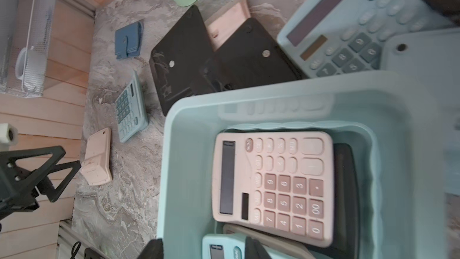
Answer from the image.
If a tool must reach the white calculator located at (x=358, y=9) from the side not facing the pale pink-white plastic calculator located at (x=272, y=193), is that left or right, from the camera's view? right
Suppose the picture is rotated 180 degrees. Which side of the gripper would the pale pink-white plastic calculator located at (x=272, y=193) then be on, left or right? left
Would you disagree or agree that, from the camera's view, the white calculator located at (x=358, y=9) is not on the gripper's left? agree
